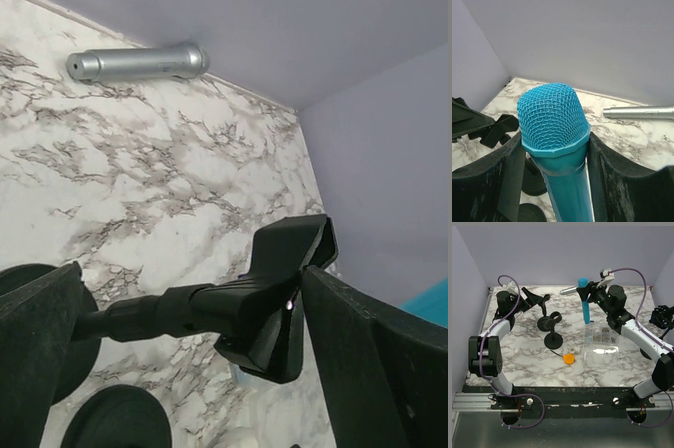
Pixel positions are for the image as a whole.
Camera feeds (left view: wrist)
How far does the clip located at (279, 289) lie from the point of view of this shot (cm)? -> 14.5
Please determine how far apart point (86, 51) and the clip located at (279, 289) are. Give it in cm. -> 34.6
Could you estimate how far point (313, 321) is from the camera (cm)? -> 13.6
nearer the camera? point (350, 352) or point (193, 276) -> point (350, 352)
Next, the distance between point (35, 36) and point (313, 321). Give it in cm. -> 37.9
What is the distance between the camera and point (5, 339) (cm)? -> 9.1
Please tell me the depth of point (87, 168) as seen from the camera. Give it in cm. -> 36.1
